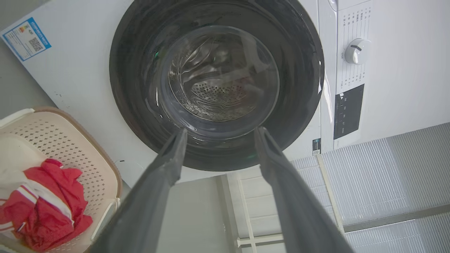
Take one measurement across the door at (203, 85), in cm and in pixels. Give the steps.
Physical size ~ 48.1 cm
Opposite edges: (111, 85), (322, 85)
Size in the image = 322 - 111 = 211 px
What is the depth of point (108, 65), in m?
0.404
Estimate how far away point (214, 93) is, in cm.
49.2
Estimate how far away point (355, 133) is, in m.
0.522
